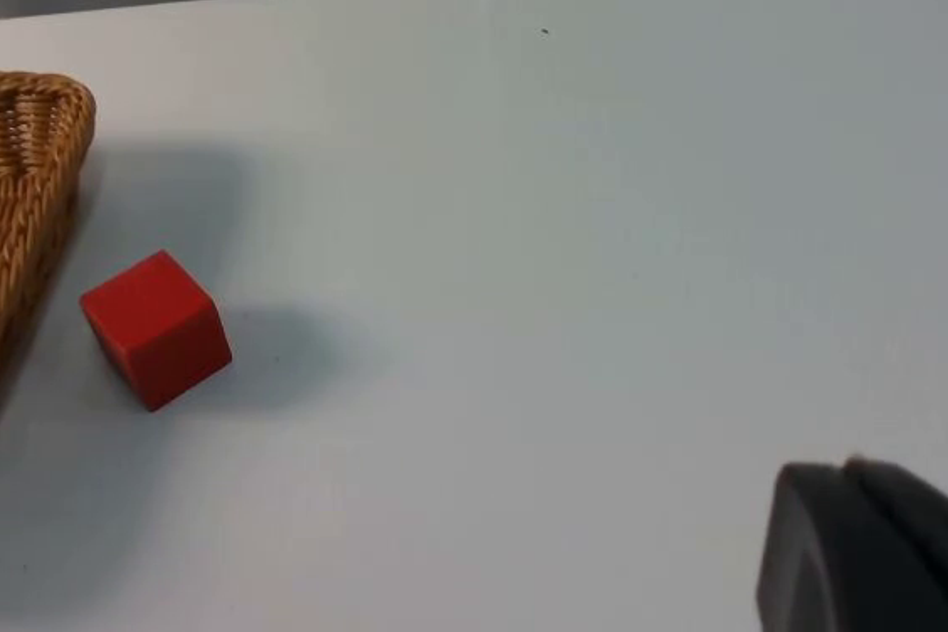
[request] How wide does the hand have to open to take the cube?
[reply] 5.6 cm
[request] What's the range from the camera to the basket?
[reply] 63.2 cm
